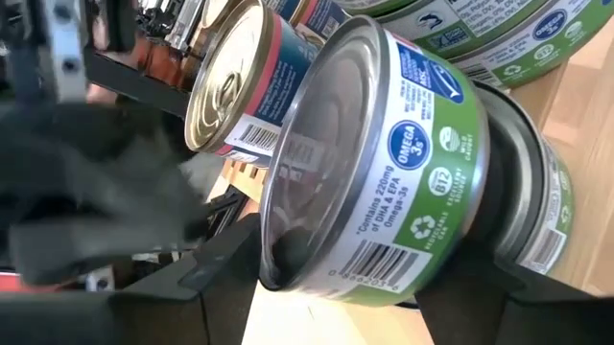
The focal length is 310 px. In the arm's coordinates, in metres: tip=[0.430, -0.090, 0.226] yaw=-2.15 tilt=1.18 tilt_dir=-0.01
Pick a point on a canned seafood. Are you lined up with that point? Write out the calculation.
Canned seafood: pixel (374, 186)
Where the gripper would land if it went straight down: (337, 226)
Error right in the image: about 0.038 m
Error up in the image: about -0.009 m (measured parallel to the ground, though from here the point appears above the landing spot)
Image right, in the arm's axes = (cos(yaw), sin(yaw)) = (cos(-2.15), sin(-2.15)) = (-0.547, -0.837)
Image up, in the arm's axes = (-sin(yaw), cos(yaw)) = (0.837, -0.547)
Move = error right * image right + error up * image up = 0.038 * (-0.547, -0.837) + (-0.009) * (0.837, -0.547) = (-0.028, -0.027) m
New position = tip + move = (0.430, -0.090) + (-0.028, -0.027) = (0.402, -0.117) m
Length of the move = sqrt((-0.028)^2 + (-0.027)^2) = 0.039 m
Lined up (within 0.02 m)? 0.039 >= 0.02, so no
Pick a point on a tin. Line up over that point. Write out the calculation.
Tin: pixel (531, 49)
Where the gripper would land if it went straight down: (337, 226)
Error right in the image: about 0.067 m
Error up in the image: about 0.055 m
Image right, in the arm's axes = (cos(yaw), sin(yaw)) = (cos(-2.15), sin(-2.15)) = (-0.547, -0.837)
Image up, in the arm's axes = (-sin(yaw), cos(yaw)) = (0.837, -0.547)
Move = error right * image right + error up * image up = 0.067 * (-0.547, -0.837) + 0.055 * (0.837, -0.547) = (0.009, -0.086) m
New position = tip + move = (0.430, -0.090) + (0.009, -0.086) = (0.439, -0.176) m
Length of the move = sqrt(0.009^2 + (-0.086)^2) = 0.086 m
Lined up to begin with (within 0.02 m)? 0.086 >= 0.02, so no
